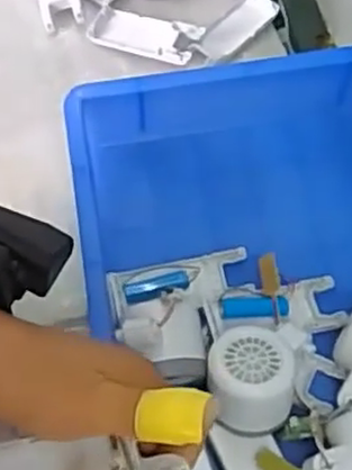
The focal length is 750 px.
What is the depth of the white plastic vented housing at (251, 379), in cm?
50.9
